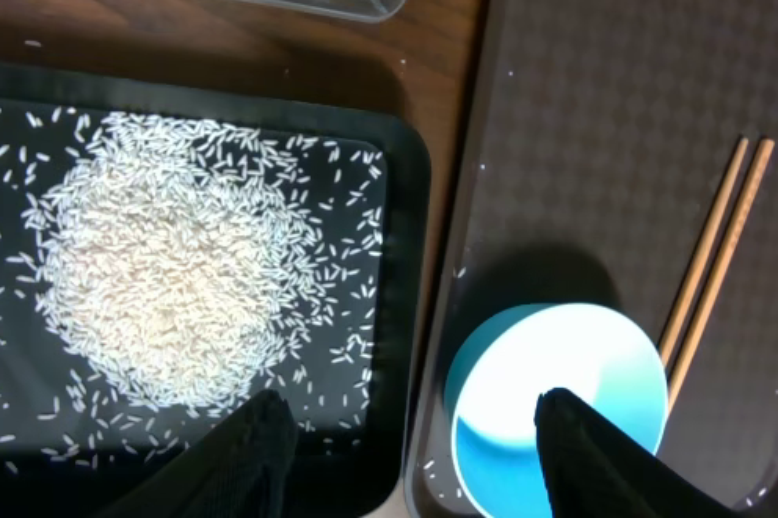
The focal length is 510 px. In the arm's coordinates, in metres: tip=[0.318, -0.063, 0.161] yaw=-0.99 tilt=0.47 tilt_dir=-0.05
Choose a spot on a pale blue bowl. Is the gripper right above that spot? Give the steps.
Pale blue bowl: pixel (541, 347)
Going straight down, the gripper lands at: (310, 276)
Error right in the image ~ 0.128 m
Error up in the image ~ -0.044 m
Image right, in the arm's axes = (cos(yaw), sin(yaw)) = (cos(-0.99), sin(-0.99)) = (0.549, -0.836)
Image up, in the arm's axes = (-sin(yaw), cos(yaw)) = (0.836, 0.549)
Move = error right * image right + error up * image up = 0.128 * (0.549, -0.836) + (-0.044) * (0.836, 0.549) = (0.033, -0.131) m
Goal = tip + move = (0.318, -0.063) + (0.033, -0.131) = (0.351, -0.194) m
Distance to move = sqrt(0.033**2 + (-0.131)**2) = 0.135 m
Lined up (within 0.02 m)? 0.135 >= 0.02, so no
